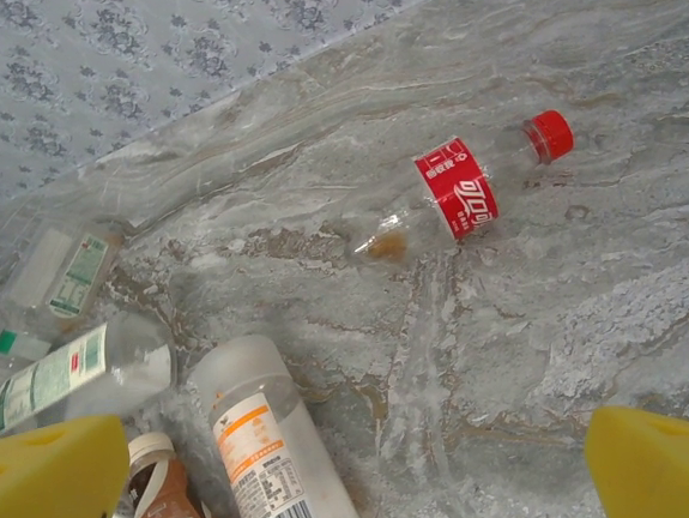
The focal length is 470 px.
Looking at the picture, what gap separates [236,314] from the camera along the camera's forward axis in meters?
0.375

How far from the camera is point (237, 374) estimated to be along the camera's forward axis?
0.286m

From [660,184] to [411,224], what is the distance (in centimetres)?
16.1

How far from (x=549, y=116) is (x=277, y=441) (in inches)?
9.96

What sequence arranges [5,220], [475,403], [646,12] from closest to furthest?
[475,403] → [646,12] → [5,220]

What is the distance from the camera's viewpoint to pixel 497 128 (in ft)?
1.146

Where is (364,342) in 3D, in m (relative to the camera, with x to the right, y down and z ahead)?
(0.014, 0.057, 0.321)

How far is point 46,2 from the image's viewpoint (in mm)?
420

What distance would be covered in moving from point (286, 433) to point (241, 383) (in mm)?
42

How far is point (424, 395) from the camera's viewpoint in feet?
0.954

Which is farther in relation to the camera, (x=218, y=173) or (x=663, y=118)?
(x=218, y=173)

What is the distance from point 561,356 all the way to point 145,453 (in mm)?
274

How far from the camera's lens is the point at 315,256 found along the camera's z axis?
1.208 ft

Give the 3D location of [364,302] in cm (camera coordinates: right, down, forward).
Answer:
(1.5, 3.1, 33.4)

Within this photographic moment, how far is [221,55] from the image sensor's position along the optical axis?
490 millimetres

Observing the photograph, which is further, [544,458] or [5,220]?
[5,220]

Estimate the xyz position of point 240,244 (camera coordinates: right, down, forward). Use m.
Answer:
(-0.090, -0.013, 0.406)

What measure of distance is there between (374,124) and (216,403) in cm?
25.7

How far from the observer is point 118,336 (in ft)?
1.120

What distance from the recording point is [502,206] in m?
0.322

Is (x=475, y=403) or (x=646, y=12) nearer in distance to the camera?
(x=475, y=403)

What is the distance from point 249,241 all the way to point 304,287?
76 mm

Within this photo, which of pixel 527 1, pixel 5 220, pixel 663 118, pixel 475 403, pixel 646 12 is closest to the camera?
pixel 475 403
